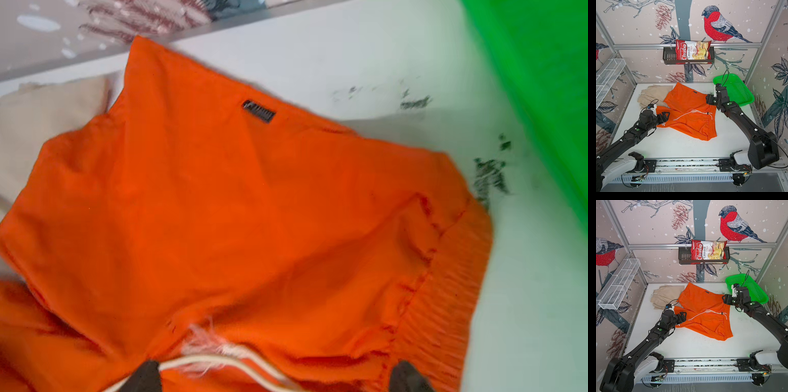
The along-axis distance from the fingertips to the drawstring located at [211, 350] works out to 128 mm.
Laterally, the drawstring located at [211, 350] lies away from the gripper tips by 49 mm left.
